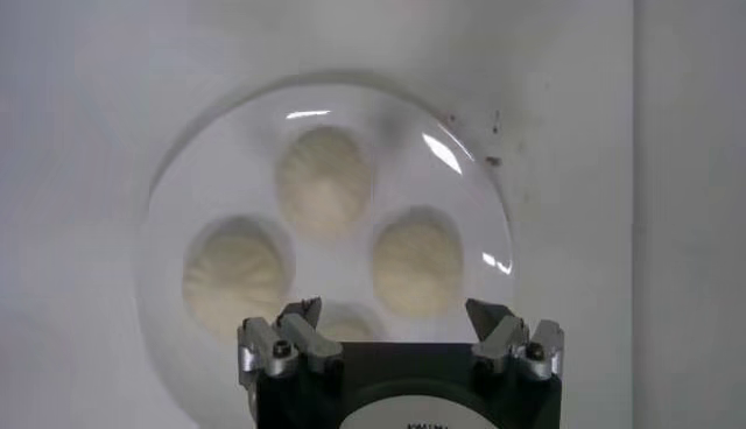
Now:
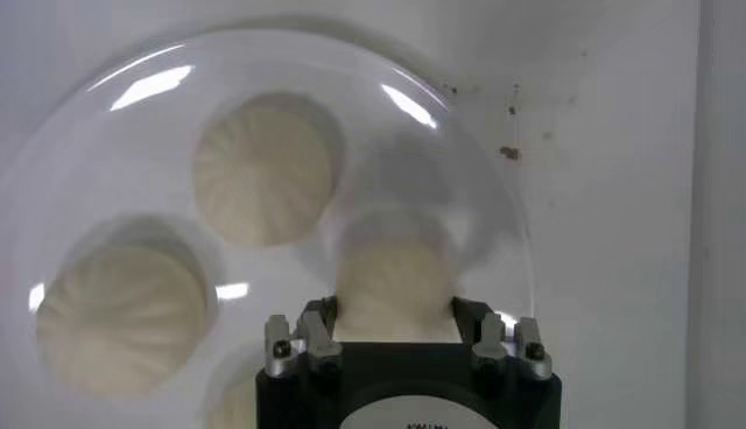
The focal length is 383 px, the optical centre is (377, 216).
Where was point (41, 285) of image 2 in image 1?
[181, 262]
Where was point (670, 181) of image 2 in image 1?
[615, 177]
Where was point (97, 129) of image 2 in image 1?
[212, 158]
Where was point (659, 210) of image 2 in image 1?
[607, 199]
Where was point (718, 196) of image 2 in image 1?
[651, 187]
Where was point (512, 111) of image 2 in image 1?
[495, 131]
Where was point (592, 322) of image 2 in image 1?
[560, 283]
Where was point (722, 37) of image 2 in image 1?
[647, 70]
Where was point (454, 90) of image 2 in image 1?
[452, 118]
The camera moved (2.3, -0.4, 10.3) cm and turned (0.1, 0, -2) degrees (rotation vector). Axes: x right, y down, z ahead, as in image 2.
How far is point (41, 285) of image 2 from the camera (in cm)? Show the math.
Same point in image 1: (181, 262)
Lens distortion: small
Without the rotation = (181, 262) rotated by (-0.1, 0, 2) degrees = (179, 256)
Disparity in x = 179 − 41 = 138 px
Pixels from centre = 179 − 377 = -198 px
Depth = (focal length × move right − pixels from centre × move ahead) ÷ disparity = (383 × 2.3 − (-198) × 10.3) ÷ 138 = (880.9 − (-2039.4)) ÷ 138 = 2920.3 ÷ 138 = 21.2 cm
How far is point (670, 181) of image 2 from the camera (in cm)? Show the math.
Same point in image 1: (615, 177)
Lens distortion: small
Without the rotation = (615, 177) rotated by (-0.1, 0, 2) degrees = (616, 186)
Disparity in x = 616 − 670 = -54 px
Pixels from centre = 616 − 377 = 239 px
Depth = (focal length × move right − pixels from centre × move ahead) ÷ disparity = (383 × 2.3 − 239 × 10.3) ÷ (-54) = (880.9 − 2461.7) ÷ (-54) = -1580.8 ÷ (-54) = 29.3 cm
